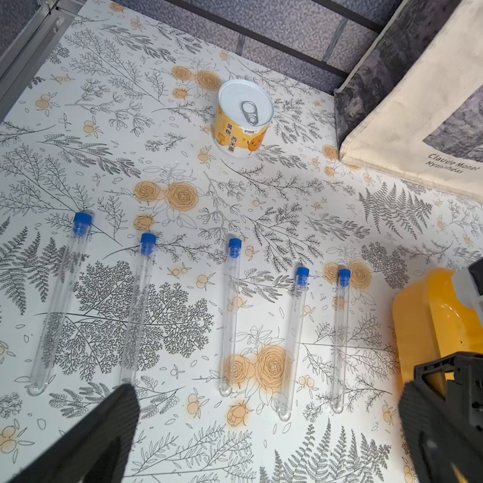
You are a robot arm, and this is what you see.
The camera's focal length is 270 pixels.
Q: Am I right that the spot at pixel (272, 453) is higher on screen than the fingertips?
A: No.
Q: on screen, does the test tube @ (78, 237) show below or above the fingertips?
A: The test tube @ (78, 237) appears above the fingertips in the image.
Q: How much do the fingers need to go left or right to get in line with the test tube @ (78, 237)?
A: The lateral move that lines the hand up with the test tube @ (78, 237) is 0.199 m left.
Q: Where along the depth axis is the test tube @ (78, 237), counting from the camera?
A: The test tube @ (78, 237) is at a depth of 0.287 m.
